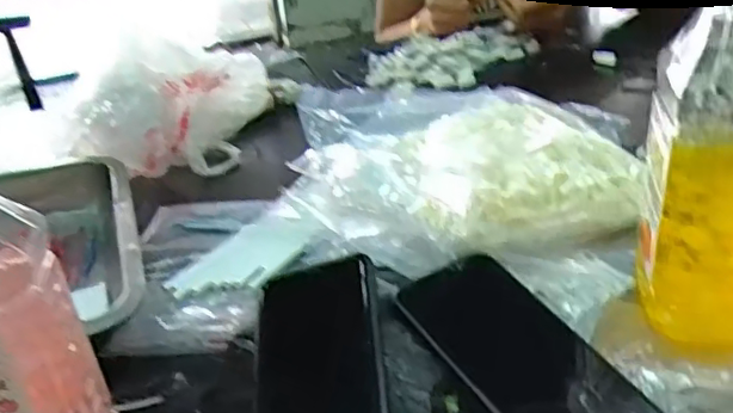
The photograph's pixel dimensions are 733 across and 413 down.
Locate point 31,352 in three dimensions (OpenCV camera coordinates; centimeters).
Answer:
(-15.2, 6.6, 33.0)

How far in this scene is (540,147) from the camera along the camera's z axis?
553 millimetres

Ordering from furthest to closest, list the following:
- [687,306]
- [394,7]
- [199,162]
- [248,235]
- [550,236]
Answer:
1. [394,7]
2. [199,162]
3. [248,235]
4. [550,236]
5. [687,306]

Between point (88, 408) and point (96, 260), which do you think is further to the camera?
point (96, 260)

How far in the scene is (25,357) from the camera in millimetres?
328

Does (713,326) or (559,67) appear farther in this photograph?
(559,67)

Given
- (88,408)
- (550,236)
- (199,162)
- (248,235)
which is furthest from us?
(199,162)

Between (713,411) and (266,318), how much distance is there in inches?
10.25

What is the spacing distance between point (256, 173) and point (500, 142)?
31.5 cm

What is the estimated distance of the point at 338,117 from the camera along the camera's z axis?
2.201 ft

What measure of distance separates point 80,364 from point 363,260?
0.571 ft

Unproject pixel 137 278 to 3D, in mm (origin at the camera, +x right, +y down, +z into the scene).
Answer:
(-161, 51, 511)

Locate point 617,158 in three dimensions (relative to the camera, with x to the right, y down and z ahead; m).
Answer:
(0.193, -0.037, 0.558)

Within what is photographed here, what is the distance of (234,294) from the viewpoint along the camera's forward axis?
0.529 m

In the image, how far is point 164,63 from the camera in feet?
2.584

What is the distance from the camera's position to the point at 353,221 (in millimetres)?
571

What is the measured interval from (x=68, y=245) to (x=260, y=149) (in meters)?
0.237

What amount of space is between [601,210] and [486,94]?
9.63 inches

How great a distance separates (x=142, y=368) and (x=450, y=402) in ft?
0.690

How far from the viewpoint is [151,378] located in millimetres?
477

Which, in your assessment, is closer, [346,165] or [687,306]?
[687,306]

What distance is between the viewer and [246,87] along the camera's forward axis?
769 mm

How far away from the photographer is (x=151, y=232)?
2.147ft
